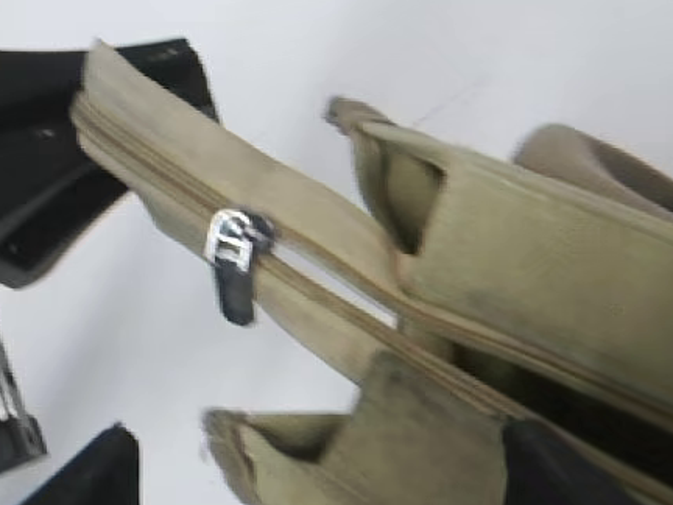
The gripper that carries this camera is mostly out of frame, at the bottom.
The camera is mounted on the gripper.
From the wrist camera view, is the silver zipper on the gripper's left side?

Yes.

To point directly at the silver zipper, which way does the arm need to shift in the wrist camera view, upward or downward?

Up.

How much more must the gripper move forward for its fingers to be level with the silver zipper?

5.9 centimetres.

